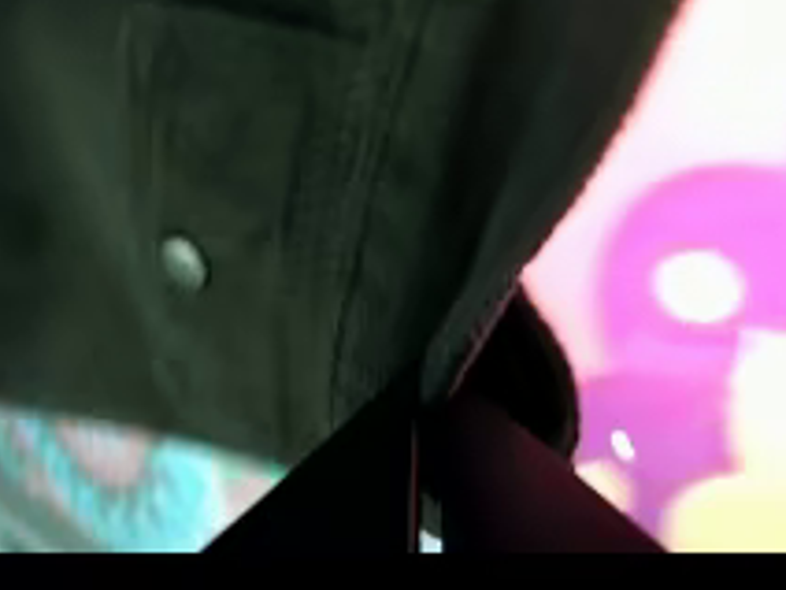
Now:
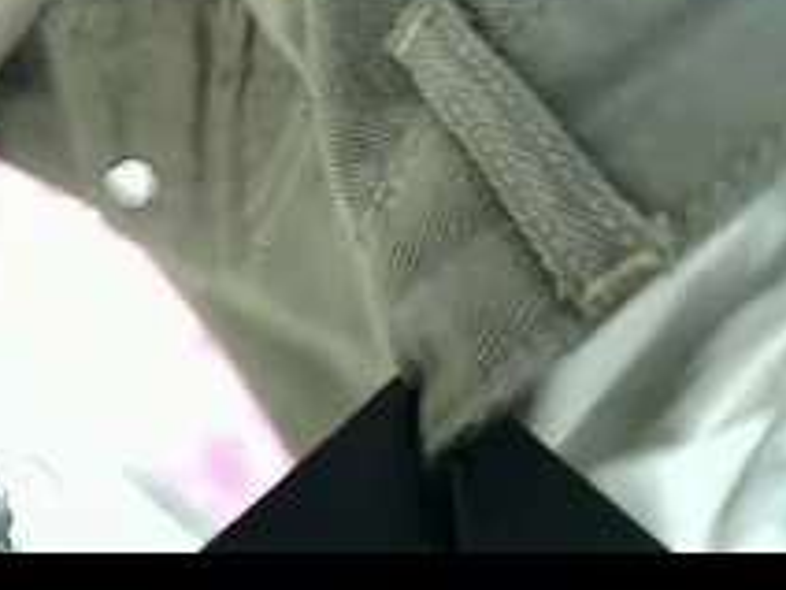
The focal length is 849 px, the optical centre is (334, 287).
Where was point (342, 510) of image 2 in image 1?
on the gripper
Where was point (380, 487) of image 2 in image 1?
on the gripper
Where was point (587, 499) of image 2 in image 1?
on the gripper
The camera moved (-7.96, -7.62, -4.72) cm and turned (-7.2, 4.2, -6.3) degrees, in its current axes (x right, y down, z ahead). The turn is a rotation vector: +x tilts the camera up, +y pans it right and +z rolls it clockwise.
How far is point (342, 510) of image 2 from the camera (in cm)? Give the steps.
Match in image 1: it moves with the camera, so can't triangulate
Depth ≈ 10.8 cm
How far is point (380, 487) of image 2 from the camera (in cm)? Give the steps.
Match in image 1: it moves with the camera, so can't triangulate
Depth ≈ 11.5 cm
